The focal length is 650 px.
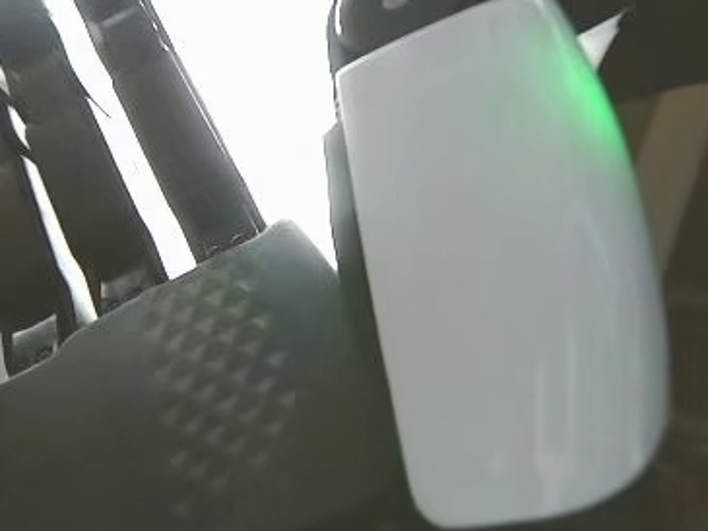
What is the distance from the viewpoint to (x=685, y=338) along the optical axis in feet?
7.17

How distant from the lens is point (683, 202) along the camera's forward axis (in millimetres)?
2327

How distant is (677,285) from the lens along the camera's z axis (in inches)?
88.76

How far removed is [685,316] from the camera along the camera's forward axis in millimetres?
2212
